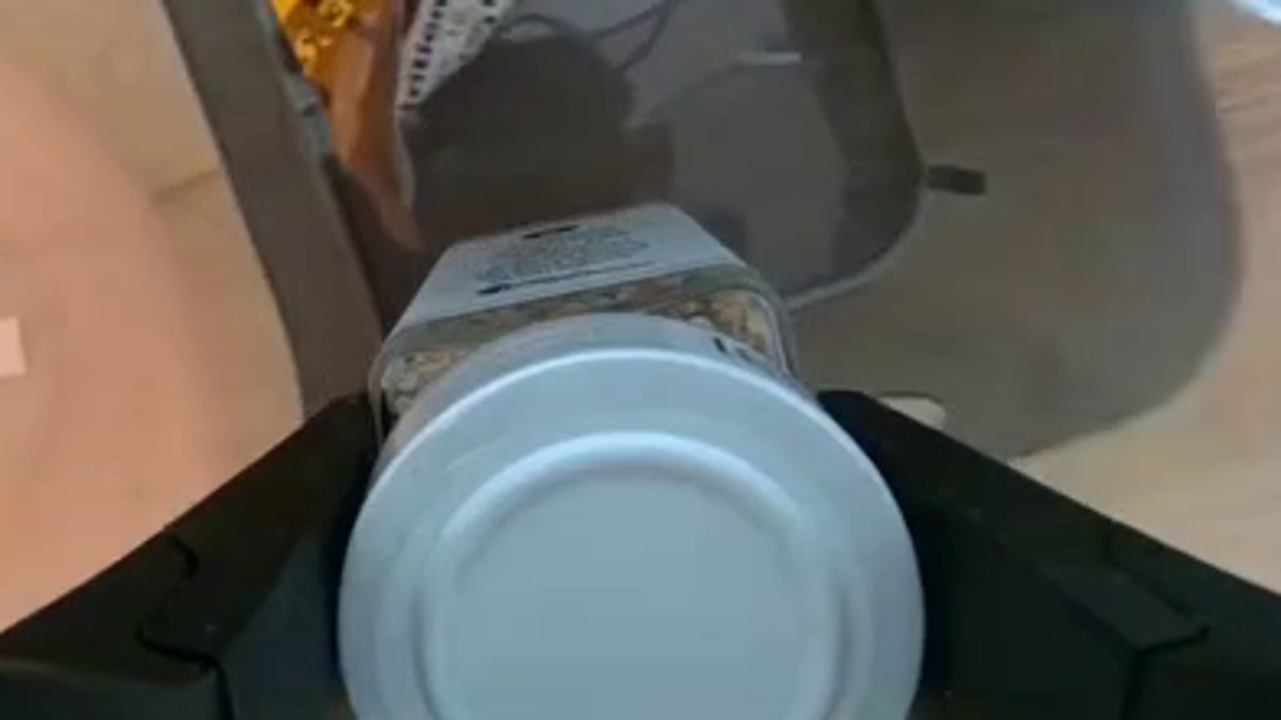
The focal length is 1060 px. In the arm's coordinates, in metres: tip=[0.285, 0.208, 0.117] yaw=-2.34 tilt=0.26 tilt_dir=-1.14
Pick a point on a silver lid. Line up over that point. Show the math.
Silver lid: at (617, 545)
Going straight down, the gripper lands at: (591, 428)
Error right in the picture ≈ -0.005 m (measured parallel to the ground, though from here the point appears right of the landing spot)
Error up in the picture ≈ 0.002 m
Picture right, in the arm's axes = (cos(yaw), sin(yaw)) = (cos(-2.34), sin(-2.34)) = (-0.696, -0.718)
Picture up, in the arm's axes = (-sin(yaw), cos(yaw)) = (0.718, -0.696)
Move = error right × picture right + error up × picture up = -0.005 × (-0.696, -0.718) + 0.002 × (0.718, -0.696) = (0.005, 0.002) m
Target = tip + move = (0.285, 0.208) + (0.005, 0.002) = (0.290, 0.210) m
Distance to move = √(0.005² + 0.002²) = 0.005 m
Lined up before moving (within 0.02 m)? 0.005 < 0.02, so yes
